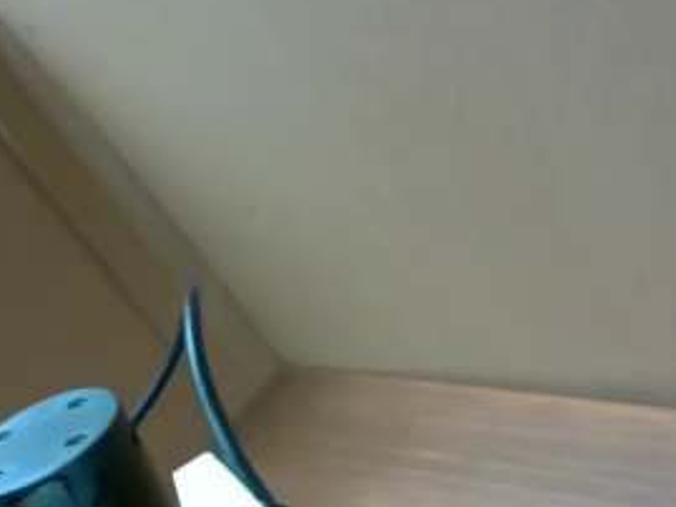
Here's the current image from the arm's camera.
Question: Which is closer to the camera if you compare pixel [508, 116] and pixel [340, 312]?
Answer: pixel [508, 116]

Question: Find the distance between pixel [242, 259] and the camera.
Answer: about 1023 mm

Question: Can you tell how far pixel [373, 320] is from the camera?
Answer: about 922 mm

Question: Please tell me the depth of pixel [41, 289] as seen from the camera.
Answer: about 968 mm

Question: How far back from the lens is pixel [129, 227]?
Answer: about 1043 mm

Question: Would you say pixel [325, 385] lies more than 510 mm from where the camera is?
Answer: yes

